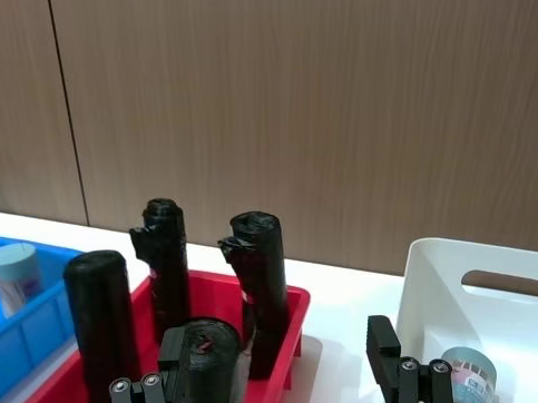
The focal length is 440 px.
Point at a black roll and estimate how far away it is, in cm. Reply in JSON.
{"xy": [95, 277], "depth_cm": 31.2}
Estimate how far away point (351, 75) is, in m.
0.535
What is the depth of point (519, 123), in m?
0.497
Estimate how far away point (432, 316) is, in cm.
48.6
